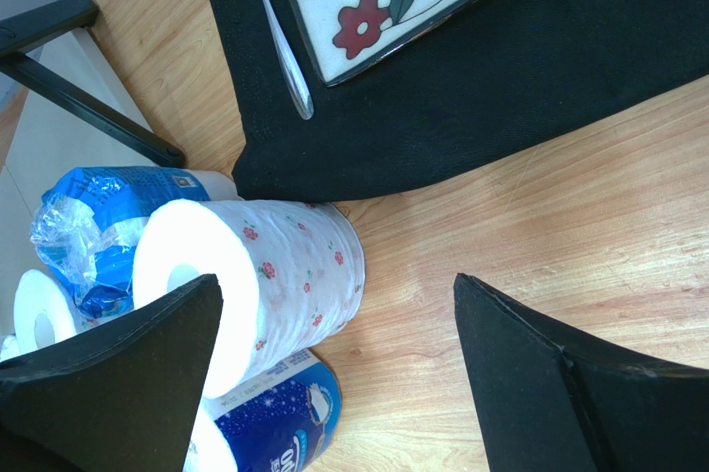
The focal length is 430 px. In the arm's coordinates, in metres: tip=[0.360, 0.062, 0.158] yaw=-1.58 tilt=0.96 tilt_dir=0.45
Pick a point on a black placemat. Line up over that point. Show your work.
Black placemat: pixel (530, 66)
Going straight down, the gripper lands at: (459, 250)
Error right in the picture: about 0.043 m
Error up in the picture: about 0.102 m
Picture right, in the arm's axes = (cos(yaw), sin(yaw)) = (cos(-1.58), sin(-1.58)) = (-0.009, -1.000)
Picture up, in the arm's axes = (-sin(yaw), cos(yaw)) = (1.000, -0.009)
Move = error right * picture right + error up * picture up = 0.043 * (-0.009, -1.000) + 0.102 * (1.000, -0.009) = (0.102, -0.044) m
New position = tip + move = (0.360, 0.062) + (0.102, -0.044) = (0.462, 0.018) m
Length of the move = sqrt(0.102^2 + (-0.044)^2) = 0.111 m
Lined up to begin with (within 0.02 m)? 0.111 >= 0.02, so no
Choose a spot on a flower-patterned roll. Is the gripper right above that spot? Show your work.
Flower-patterned roll: pixel (279, 250)
Going straight down, the gripper lands at: (459, 250)
Error right in the picture: about -0.073 m
Error up in the picture: about 0.004 m
Picture right, in the arm's axes = (cos(yaw), sin(yaw)) = (cos(-1.58), sin(-1.58)) = (-0.009, -1.000)
Picture up, in the arm's axes = (-sin(yaw), cos(yaw)) = (1.000, -0.009)
Move = error right * picture right + error up * picture up = -0.073 * (-0.009, -1.000) + 0.004 * (1.000, -0.009) = (0.005, 0.073) m
New position = tip + move = (0.360, 0.062) + (0.005, 0.073) = (0.365, 0.135) m
Length of the move = sqrt(0.005^2 + 0.073^2) = 0.073 m
Lined up (within 0.02 m)? 0.073 >= 0.02, so no
